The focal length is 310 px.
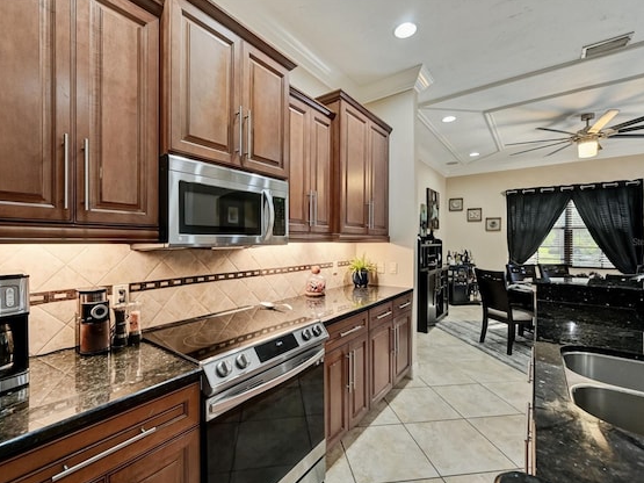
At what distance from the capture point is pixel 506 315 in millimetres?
4085

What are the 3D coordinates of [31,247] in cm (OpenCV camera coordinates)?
(-122, 3, 123)

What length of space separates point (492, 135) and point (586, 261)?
323cm

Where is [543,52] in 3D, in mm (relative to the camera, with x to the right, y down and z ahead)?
(1946, -1666, 2875)

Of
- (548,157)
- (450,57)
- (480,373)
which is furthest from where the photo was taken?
(548,157)

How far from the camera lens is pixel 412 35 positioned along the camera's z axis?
2.55 metres

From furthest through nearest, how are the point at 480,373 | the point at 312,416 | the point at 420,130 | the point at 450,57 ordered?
the point at 420,130
the point at 480,373
the point at 450,57
the point at 312,416

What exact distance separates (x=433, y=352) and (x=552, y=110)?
135 inches

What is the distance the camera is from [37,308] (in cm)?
123

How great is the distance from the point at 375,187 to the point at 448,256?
4.69 metres

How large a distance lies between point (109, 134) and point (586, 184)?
759 cm

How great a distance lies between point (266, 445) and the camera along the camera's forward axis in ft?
4.76

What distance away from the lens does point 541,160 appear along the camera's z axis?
6.39 metres

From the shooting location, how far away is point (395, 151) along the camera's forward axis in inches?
130

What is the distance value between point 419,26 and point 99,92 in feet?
7.63

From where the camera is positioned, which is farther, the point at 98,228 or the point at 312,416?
the point at 312,416

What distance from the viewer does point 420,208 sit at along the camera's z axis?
5.77m

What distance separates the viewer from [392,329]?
2748 millimetres

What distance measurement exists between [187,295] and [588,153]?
16.6 feet

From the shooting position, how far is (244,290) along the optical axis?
7.14ft

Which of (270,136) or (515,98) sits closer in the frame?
(270,136)

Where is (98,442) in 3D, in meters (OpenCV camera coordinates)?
(-0.67, 0.60, 0.89)

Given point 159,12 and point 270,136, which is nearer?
point 159,12
